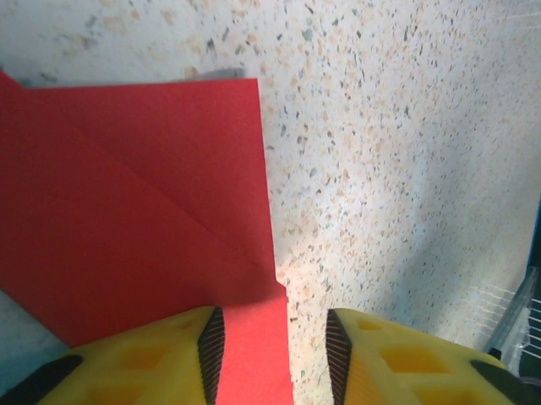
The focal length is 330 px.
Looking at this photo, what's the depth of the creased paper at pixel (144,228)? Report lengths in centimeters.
about 7.5 centimeters

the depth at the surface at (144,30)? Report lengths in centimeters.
about 6.8 centimeters

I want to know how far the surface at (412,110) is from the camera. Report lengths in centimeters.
about 15.4 centimeters

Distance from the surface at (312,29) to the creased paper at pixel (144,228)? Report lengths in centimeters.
about 7.7 centimeters

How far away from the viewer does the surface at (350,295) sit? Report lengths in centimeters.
about 14.7 centimeters

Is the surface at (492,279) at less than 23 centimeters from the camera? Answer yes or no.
no

